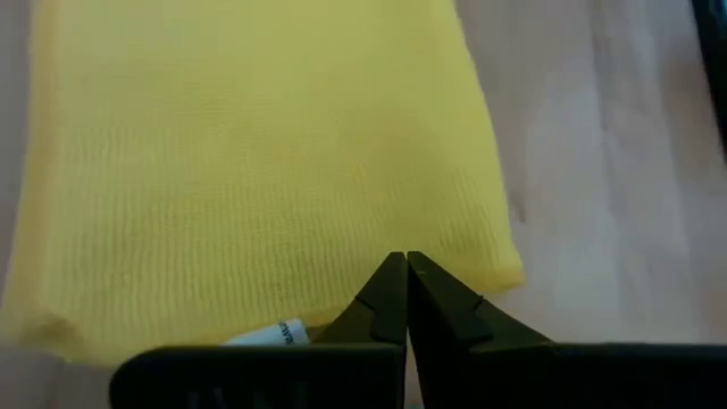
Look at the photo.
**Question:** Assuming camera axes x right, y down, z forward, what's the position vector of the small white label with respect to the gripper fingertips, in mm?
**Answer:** (-40, 17, -7)

